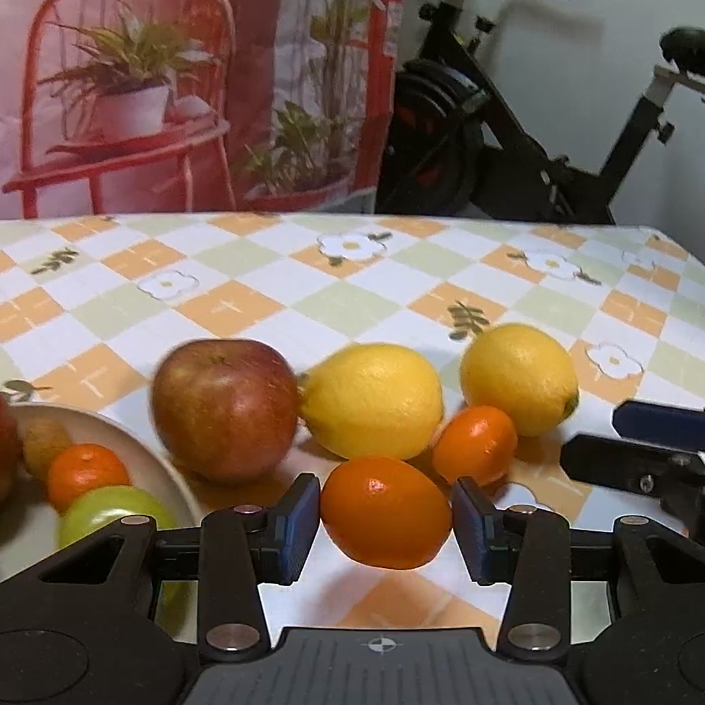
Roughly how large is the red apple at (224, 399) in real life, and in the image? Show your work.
Physical size ≈ 5.9 cm
Endpoints: (224, 340), (224, 483)
Apparent size = 483 - 340 = 143 px
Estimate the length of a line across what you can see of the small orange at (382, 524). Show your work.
Physical size ≈ 3.2 cm
Endpoints: (372, 565), (398, 460)
Apparent size = sqrt((398 - 372)^2 + (565 - 460)^2) = 108 px
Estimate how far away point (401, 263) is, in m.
0.403
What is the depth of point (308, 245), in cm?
41.2
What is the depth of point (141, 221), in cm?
42.9
